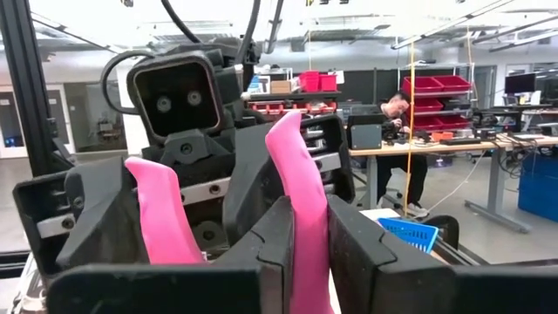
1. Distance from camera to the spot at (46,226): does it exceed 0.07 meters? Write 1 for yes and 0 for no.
1
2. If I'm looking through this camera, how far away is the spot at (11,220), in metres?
Approximately 3.09 meters.
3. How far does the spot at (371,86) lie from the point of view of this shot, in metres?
Looks like 4.85 meters.
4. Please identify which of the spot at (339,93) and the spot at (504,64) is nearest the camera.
It looks like the spot at (339,93) is nearer.
